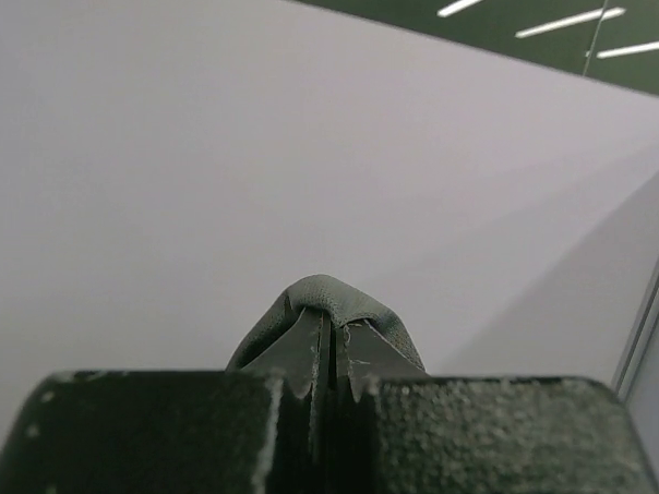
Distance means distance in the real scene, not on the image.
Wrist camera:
Between the spot at (368, 4) and the spot at (492, 361), the distance is 75.0 cm.
The camera is separated from the spot at (430, 309) by 74.9 cm.
By my estimate, the spot at (81, 197) is 57.6 cm from the camera.
For the spot at (348, 27) versus the spot at (492, 361), closer to the camera is the spot at (348, 27).
The z-distance from the camera to the spot at (135, 356) is 65.7 cm.
The direct distance between the spot at (135, 356) and the spot at (564, 308) works out to 77.2 cm.
The spot at (564, 308) has a depth from the camera of 81.3 cm.
From the lens, the spot at (368, 4) is about 85.6 cm away.
